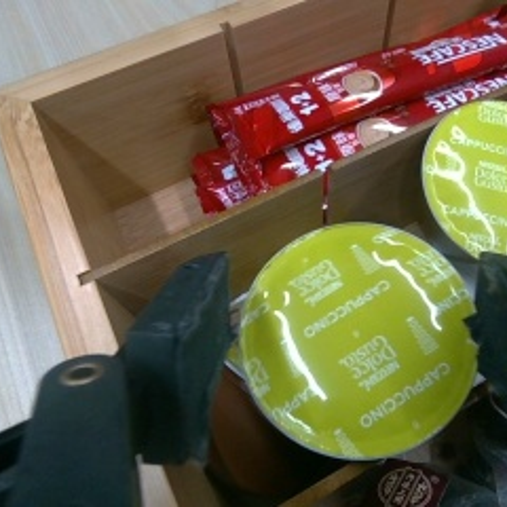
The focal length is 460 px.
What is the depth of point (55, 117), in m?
0.151
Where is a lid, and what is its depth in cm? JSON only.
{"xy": [360, 349], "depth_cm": 9.8}
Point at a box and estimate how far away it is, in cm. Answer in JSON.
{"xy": [102, 125], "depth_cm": 16.3}
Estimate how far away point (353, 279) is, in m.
0.106
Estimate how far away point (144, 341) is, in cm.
6.6
